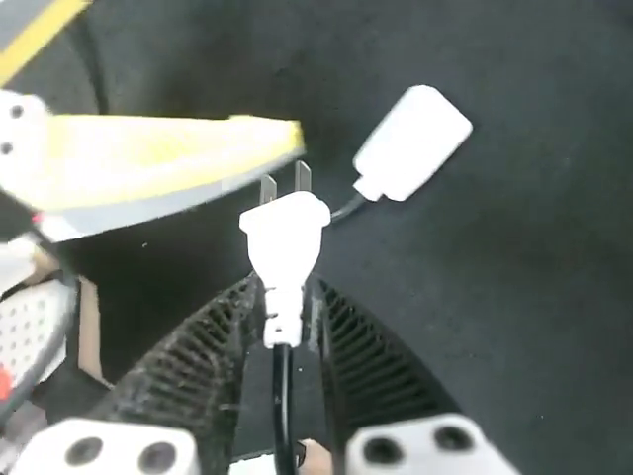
Distance from camera to the spot at pixel (376, 183) minus distance to the spot at pixel (268, 296): what is it?
0.084 m.
How far apart, point to point, are the spot at pixel (268, 296) and the spot at pixel (376, 183)?
0.104 m.
How far is the spot at pixel (356, 65) from the spot at pixel (567, 286)?
0.165 m.
Which sits closer to the camera, the spot at pixel (371, 240) or the spot at pixel (206, 344), in this frame?
The spot at pixel (206, 344).
distance camera the spot at pixel (567, 286)
0.248 m.
Estimate the real-world distance between the spot at pixel (206, 344) and the spot at pixel (371, 240).
0.154 m.
